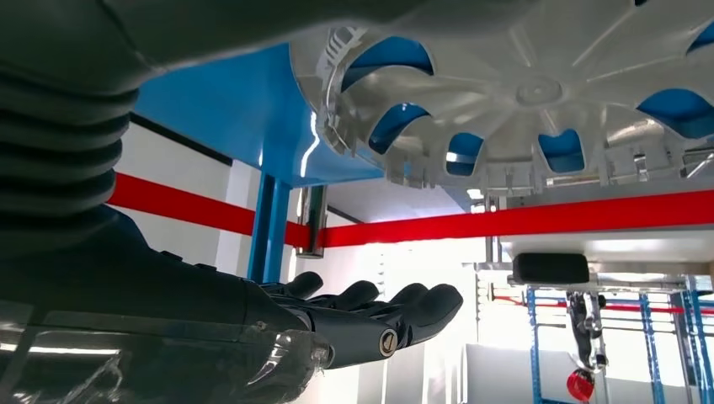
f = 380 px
1. Is the spot at (462,157) nearer the camera than the wheel cover located at (522,93), or is it the reverse?
(A) the spot at (462,157)
(B) the wheel cover located at (522,93)
B
2. I'd like the distance from the camera to the spot at (488,141).
(A) 8.3in
(B) 17.7in
B
3. What is the depth value of the spot at (538,40)?
(A) 1.2in
(B) 10.4in
(C) 5.1in
(D) 2.5in
B
